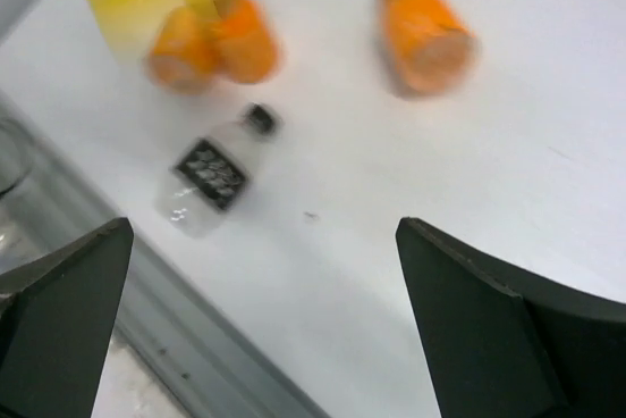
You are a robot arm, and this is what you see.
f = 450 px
To bring the tool in line with the orange bottle at [430, 44], nudge it right.
Taken left-right from the claw, the black cap at [259, 116] is located 0.005 m to the left.
The orange bottle at [430, 44] appears at a camera distance of 0.356 m.
